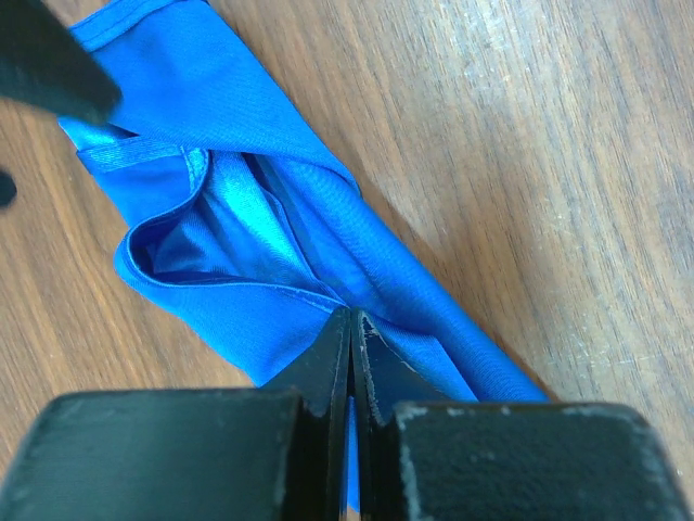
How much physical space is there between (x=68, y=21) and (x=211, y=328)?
0.137 m

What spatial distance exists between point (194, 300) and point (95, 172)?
5.9 centimetres

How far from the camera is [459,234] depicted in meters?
0.142

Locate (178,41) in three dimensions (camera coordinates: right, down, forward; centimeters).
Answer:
(-5.6, -7.1, 13.4)

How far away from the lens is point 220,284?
5.61 inches

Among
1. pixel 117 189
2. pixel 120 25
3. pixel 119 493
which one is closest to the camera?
pixel 119 493

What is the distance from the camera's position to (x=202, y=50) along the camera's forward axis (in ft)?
0.442

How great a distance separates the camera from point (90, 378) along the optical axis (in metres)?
0.203

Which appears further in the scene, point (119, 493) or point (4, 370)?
point (4, 370)

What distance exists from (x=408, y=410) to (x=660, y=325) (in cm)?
13.2

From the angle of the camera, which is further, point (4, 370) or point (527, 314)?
point (4, 370)

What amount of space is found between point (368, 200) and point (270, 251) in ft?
0.124

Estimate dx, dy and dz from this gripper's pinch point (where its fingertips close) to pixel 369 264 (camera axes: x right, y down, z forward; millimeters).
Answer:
(6, -19, -9)

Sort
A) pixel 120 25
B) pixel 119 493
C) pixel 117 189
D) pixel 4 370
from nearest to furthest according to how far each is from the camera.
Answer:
pixel 119 493
pixel 120 25
pixel 117 189
pixel 4 370

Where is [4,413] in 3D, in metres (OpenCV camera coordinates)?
(-0.189, 0.078, 0.227)

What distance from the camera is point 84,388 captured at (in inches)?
8.09

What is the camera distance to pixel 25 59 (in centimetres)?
7.7

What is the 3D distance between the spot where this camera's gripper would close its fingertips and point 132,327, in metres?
0.106

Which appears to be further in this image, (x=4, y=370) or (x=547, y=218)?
(x=4, y=370)

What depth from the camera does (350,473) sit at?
0.355 feet

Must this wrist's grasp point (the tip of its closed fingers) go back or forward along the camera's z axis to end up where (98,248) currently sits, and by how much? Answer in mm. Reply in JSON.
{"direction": "forward", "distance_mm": 37}

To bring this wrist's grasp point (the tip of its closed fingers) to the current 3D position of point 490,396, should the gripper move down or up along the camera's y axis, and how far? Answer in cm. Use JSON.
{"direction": "down", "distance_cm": 2.4}

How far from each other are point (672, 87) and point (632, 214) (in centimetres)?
3.6

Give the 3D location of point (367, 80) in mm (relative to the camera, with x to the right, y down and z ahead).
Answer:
(4, -62, 141)

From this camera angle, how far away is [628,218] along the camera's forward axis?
4.98 inches

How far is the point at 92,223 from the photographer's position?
18.5 cm
